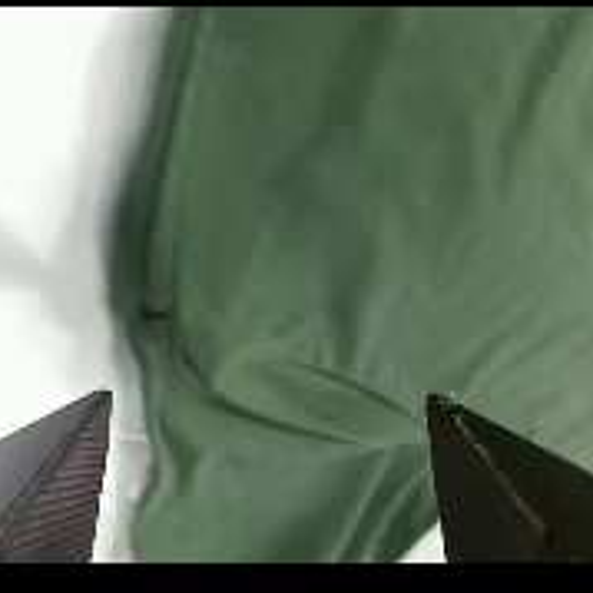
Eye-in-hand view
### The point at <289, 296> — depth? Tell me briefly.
The point at <289, 296> is at a depth of 24.0 centimetres.

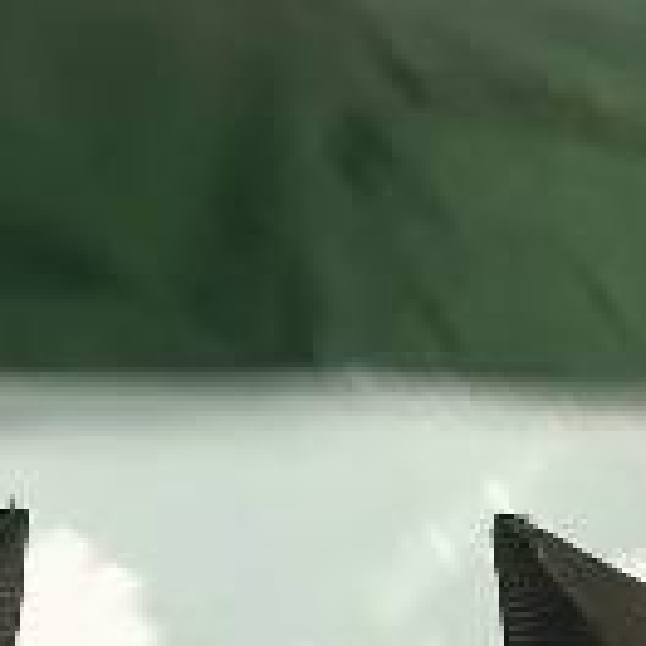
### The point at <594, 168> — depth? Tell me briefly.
The point at <594, 168> is at a depth of 46.6 centimetres.

